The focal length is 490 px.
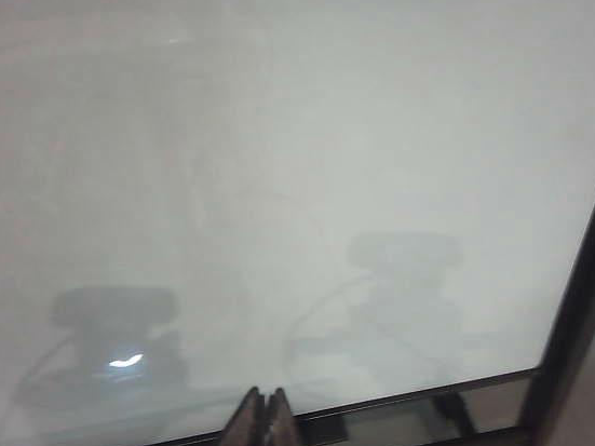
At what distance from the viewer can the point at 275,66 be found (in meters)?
0.276

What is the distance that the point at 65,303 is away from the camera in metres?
0.351

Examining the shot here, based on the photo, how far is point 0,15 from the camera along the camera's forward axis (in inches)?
9.51

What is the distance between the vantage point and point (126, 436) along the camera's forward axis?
452 millimetres

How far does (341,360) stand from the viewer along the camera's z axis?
0.440 meters

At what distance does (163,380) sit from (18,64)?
26.8 cm

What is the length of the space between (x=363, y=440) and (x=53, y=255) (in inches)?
14.84

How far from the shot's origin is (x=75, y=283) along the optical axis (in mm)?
342

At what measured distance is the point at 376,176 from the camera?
330 millimetres

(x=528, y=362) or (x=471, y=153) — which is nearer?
(x=471, y=153)

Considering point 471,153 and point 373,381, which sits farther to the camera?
point 373,381

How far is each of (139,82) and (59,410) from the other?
0.967 feet

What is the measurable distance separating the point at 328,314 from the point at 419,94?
0.192 metres

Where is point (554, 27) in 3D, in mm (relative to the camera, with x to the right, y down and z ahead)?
(152, -116, 287)

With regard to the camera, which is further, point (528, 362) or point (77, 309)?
point (528, 362)

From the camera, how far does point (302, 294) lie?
0.385 m

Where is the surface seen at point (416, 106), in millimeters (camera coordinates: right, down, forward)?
(74, -73, 304)

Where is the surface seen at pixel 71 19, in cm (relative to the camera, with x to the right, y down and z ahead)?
(-11.2, -10.1, 24.7)

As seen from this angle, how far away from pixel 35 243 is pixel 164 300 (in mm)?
94

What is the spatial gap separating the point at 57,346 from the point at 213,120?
0.709 feet

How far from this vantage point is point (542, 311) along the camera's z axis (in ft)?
1.467
